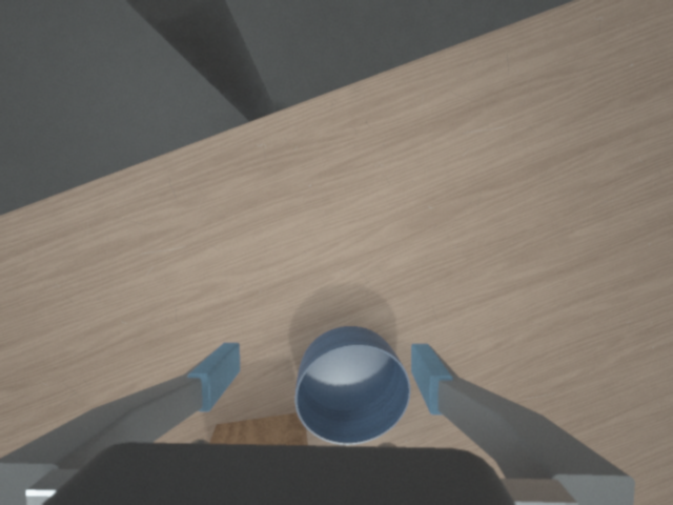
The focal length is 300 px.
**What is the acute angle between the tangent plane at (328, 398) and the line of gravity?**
around 90 deg

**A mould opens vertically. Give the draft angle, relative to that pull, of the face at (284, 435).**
around 0 deg

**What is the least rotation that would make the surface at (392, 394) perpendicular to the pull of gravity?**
around 83 deg

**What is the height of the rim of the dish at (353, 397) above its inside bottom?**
around 0.033 m

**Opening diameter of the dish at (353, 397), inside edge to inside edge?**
around 0.088 m

